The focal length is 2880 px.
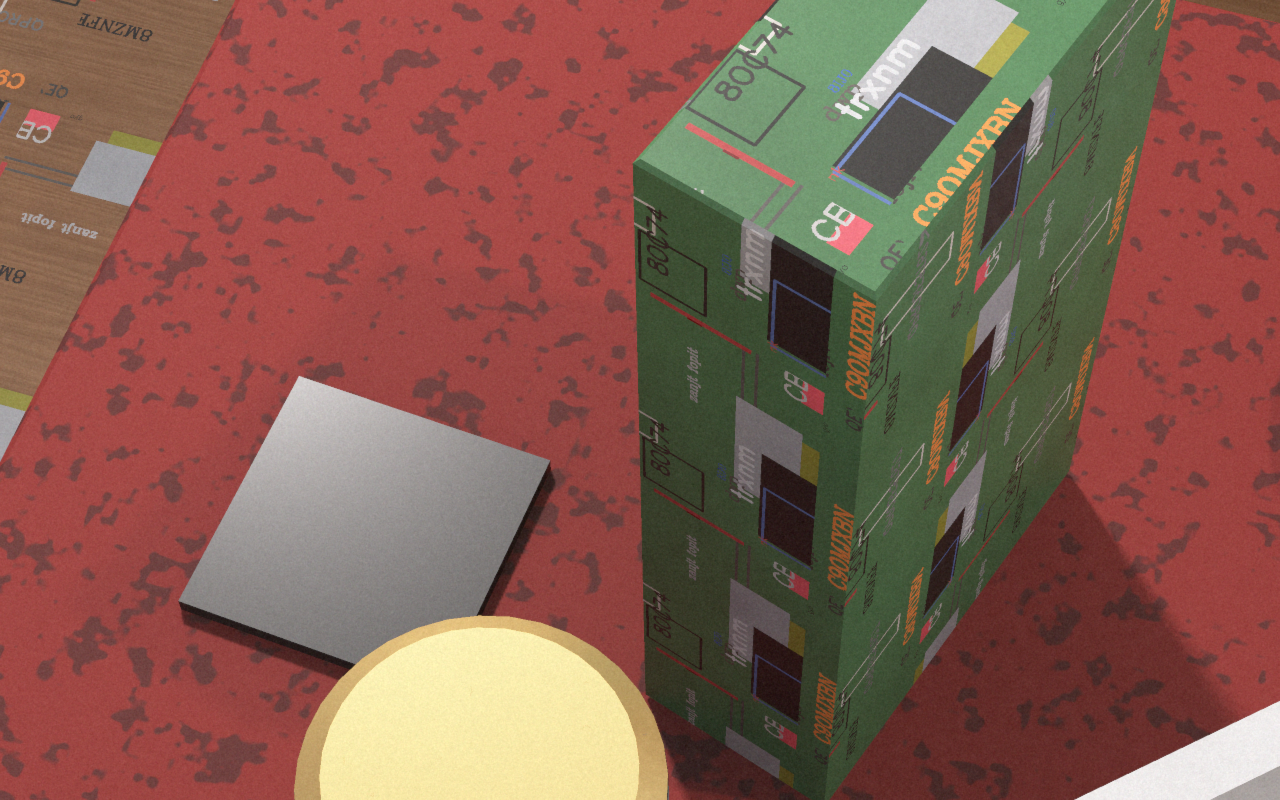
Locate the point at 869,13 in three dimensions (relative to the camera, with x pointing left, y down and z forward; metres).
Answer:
(-0.034, -0.057, 0.423)

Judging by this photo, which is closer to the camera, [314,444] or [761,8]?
[314,444]

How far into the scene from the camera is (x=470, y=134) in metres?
0.630

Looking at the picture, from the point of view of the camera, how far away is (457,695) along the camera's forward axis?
1.347 ft

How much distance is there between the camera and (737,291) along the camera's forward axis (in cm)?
41.9

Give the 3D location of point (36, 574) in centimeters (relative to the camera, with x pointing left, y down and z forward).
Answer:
(12.0, 3.5, 57.4)

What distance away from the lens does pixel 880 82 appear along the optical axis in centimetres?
41.7

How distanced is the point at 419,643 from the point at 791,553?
0.081 meters

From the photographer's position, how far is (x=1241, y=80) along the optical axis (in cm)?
63.5

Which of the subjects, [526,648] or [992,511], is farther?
[992,511]

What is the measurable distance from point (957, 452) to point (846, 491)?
4.9 cm

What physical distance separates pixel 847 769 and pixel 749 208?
0.565ft

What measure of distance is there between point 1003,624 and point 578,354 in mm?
106

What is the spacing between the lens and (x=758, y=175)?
0.408 m

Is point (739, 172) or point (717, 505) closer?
point (739, 172)

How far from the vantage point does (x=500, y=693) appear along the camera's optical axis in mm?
411

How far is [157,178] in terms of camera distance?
62.5 centimetres
